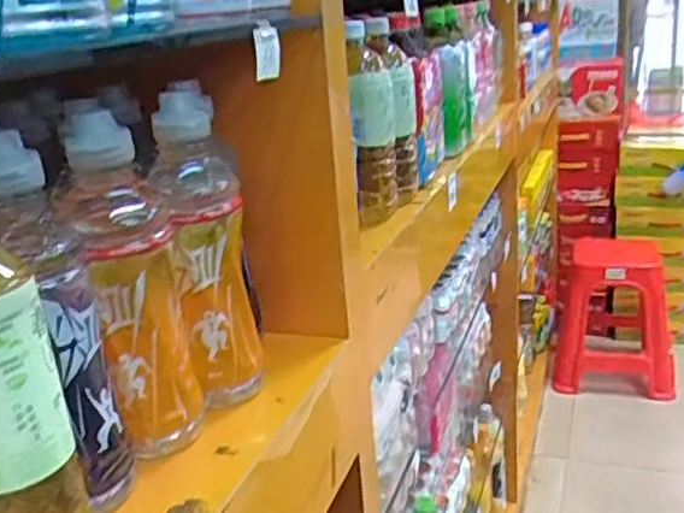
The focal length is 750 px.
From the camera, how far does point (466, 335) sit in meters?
1.430

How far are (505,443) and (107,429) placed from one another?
1612mm

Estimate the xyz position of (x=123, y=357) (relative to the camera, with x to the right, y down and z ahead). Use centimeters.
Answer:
(-14.2, 6.5, 48.7)

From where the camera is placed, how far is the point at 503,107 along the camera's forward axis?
166.3 centimetres

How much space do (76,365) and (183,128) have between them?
0.178 meters

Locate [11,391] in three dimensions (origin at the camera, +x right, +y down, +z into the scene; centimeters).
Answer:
(-15.7, 6.4, 35.5)

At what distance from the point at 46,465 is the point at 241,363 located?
0.662 feet

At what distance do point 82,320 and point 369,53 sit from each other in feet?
1.550

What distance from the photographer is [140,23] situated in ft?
1.345

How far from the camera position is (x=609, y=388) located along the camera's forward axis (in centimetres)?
273.2

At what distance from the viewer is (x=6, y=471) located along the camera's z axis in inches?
14.31

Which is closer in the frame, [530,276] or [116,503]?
[116,503]

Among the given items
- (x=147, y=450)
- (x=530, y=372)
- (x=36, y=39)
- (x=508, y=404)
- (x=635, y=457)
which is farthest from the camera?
(x=530, y=372)

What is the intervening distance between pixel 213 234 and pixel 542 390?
2.368 meters

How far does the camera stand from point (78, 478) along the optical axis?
41.8cm

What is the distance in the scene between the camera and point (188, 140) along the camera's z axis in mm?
520

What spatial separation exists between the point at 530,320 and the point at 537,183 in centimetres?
53.6

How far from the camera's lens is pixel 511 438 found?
1.985 m

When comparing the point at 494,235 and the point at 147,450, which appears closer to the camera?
the point at 147,450

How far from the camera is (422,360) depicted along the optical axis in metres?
1.091

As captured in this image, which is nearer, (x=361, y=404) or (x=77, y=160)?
(x=77, y=160)

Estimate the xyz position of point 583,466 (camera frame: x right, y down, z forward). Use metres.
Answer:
(0.729, 0.635, 2.263)

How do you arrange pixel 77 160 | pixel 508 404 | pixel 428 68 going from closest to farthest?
pixel 77 160 → pixel 428 68 → pixel 508 404
